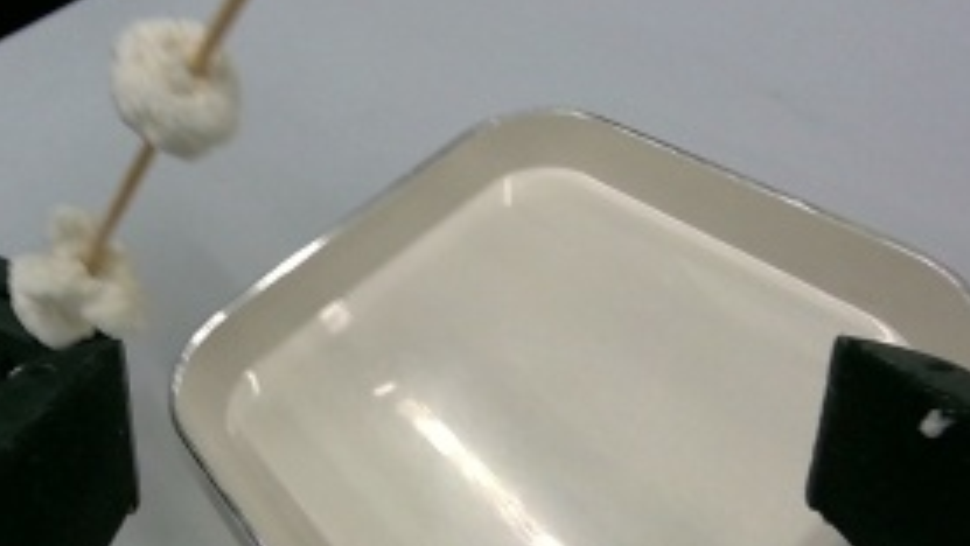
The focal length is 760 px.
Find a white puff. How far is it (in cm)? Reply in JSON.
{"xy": [71, 302], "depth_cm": 14.9}
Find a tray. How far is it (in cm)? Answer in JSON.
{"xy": [499, 397], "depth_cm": 19.2}
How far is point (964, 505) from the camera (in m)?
0.074
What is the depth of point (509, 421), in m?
0.186
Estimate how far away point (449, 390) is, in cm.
19.7
